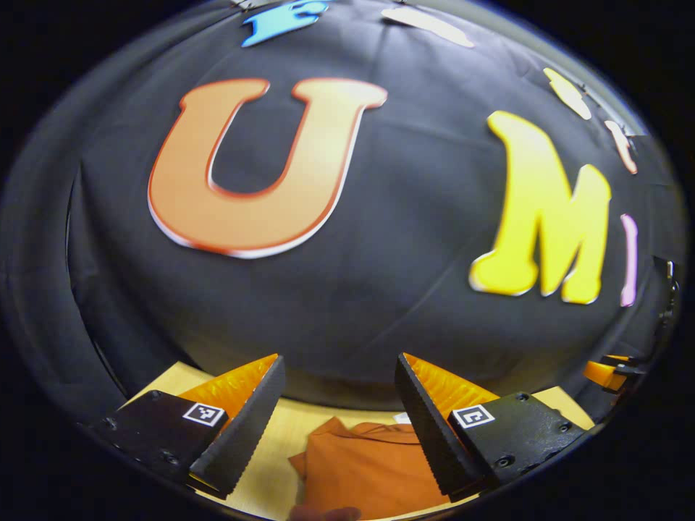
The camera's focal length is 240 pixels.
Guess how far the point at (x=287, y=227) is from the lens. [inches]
Around 9.2 inches.
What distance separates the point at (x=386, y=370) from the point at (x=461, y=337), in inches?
Around 4.1 inches.
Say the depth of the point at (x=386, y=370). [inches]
Around 10.2 inches.
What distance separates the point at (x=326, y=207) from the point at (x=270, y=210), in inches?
Around 2.4 inches.
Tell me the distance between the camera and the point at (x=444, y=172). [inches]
Around 9.1 inches.
